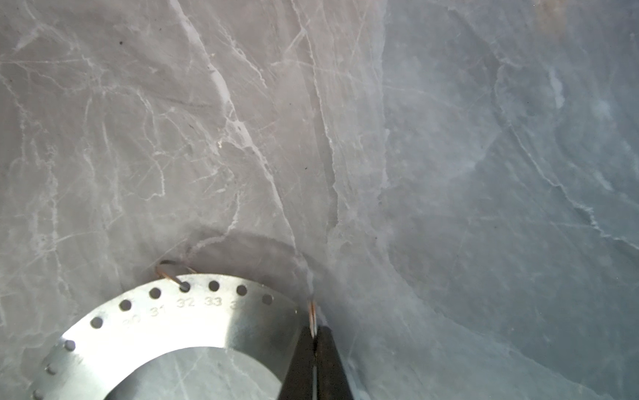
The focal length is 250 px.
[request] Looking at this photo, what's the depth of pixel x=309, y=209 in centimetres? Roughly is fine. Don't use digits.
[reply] Thirteen centimetres
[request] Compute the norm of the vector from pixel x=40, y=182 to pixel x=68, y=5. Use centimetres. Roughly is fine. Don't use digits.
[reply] Ten centimetres
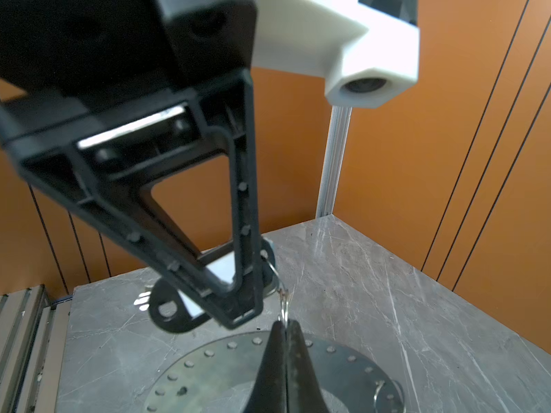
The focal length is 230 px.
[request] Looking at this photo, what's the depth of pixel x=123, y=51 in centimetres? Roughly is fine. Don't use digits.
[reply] Six centimetres
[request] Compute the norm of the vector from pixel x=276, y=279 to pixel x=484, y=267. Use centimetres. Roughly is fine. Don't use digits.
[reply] Fifty-eight centimetres
